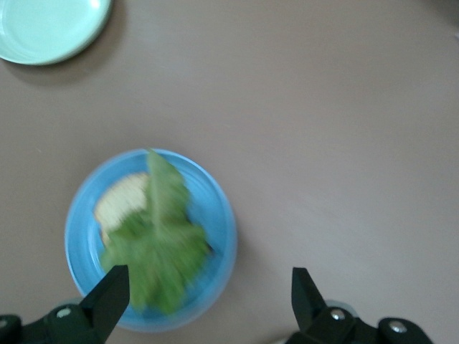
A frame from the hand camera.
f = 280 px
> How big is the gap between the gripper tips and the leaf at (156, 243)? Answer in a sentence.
It's 6.0 in.
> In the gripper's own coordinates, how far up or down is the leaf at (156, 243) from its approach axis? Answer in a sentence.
It's 1.3 in down.
